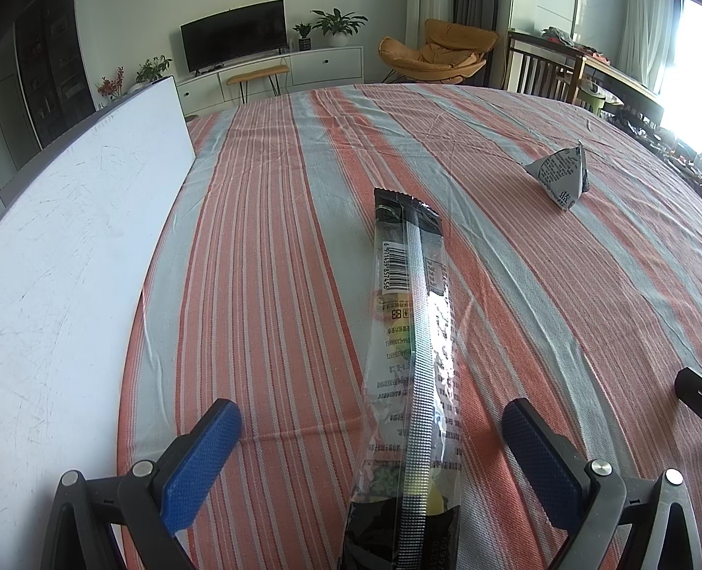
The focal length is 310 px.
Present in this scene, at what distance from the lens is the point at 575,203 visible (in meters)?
0.198

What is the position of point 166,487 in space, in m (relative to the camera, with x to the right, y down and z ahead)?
(-0.047, 0.048, 0.053)

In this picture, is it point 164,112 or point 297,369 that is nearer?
point 297,369

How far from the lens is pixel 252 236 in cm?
17.8

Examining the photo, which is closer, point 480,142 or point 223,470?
point 223,470

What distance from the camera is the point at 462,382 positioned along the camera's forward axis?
0.112 metres

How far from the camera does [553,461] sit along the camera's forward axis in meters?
0.060

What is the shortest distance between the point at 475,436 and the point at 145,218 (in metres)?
0.223

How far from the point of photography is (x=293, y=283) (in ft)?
0.496

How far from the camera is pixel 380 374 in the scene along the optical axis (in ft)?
0.361

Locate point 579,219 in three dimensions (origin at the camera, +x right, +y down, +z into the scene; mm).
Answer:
(172, -55, 184)

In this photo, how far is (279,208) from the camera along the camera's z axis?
0.641 feet

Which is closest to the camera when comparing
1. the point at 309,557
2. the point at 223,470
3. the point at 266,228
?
the point at 309,557

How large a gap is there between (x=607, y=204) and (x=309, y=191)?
26.1 centimetres

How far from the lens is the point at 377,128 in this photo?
28.5 centimetres

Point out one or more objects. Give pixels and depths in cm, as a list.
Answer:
- long snack [416,360]: 10.1 cm

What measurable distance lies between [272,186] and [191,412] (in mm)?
166

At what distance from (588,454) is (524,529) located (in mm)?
42
